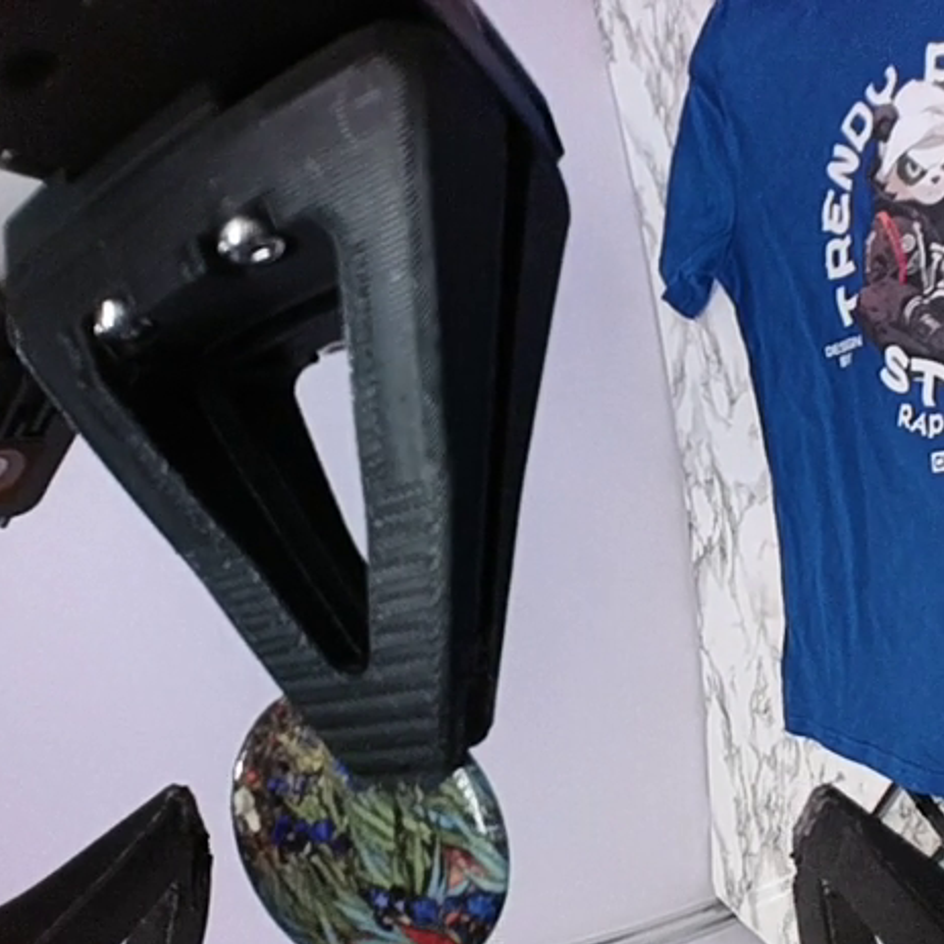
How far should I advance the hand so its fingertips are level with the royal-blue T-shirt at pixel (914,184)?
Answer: 32.5 centimetres or so.
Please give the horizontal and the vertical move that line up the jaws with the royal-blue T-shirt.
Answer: It needs 25.0 centimetres right and 10.4 centimetres up.
